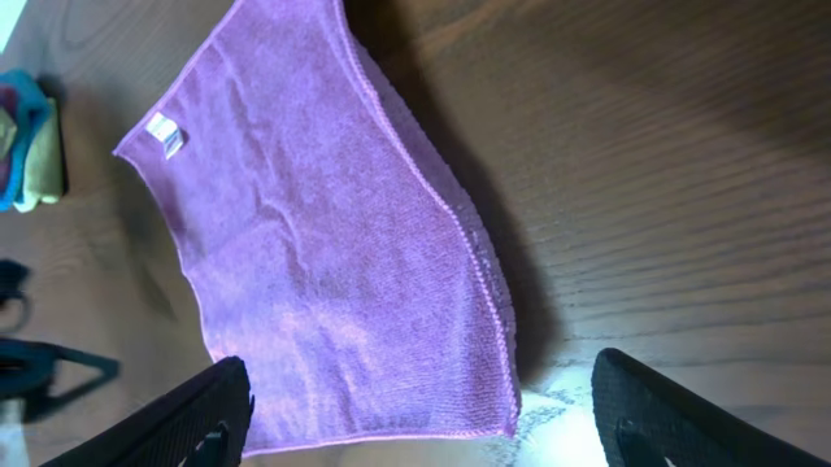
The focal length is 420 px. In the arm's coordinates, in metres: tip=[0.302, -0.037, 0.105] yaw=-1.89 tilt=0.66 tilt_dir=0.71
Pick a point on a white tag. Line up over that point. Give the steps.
White tag: pixel (162, 127)
Where the gripper would land: (555, 285)
Error right in the image: about -0.325 m
Error up in the image: about 0.091 m
Image right, in the arm's axes = (cos(yaw), sin(yaw)) = (cos(-1.89), sin(-1.89)) = (-0.314, -0.949)
Image up, in the arm's axes = (-sin(yaw), cos(yaw)) = (0.949, -0.314)
Move = error right * image right + error up * image up = -0.325 * (-0.314, -0.949) + 0.091 * (0.949, -0.314) = (0.188, 0.280) m
Goal = tip + move = (0.302, -0.037) + (0.188, 0.280) = (0.490, 0.243) m
Length of the move = sqrt(0.188^2 + 0.280^2) = 0.337 m
Lined up before the move (within 0.02 m)? 0.337 >= 0.02, so no
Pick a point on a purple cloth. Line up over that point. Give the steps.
Purple cloth: pixel (342, 266)
Where the gripper would land: (555, 285)
Error right in the image: about -0.129 m
Error up in the image: about -0.006 m (measured in the arm's xy plane; from this camera angle, the point appears above the landing spot)
Image right, in the arm's axes = (cos(yaw), sin(yaw)) = (cos(-1.89), sin(-1.89)) = (-0.314, -0.949)
Image up, in the arm's axes = (-sin(yaw), cos(yaw)) = (0.949, -0.314)
Move = error right * image right + error up * image up = -0.129 * (-0.314, -0.949) + (-0.006) * (0.949, -0.314) = (0.035, 0.124) m
Goal = tip + move = (0.302, -0.037) + (0.035, 0.124) = (0.337, 0.087) m
Length of the move = sqrt(0.035^2 + 0.124^2) = 0.129 m
Lined up before the move (within 0.02 m)? 0.129 >= 0.02, so no
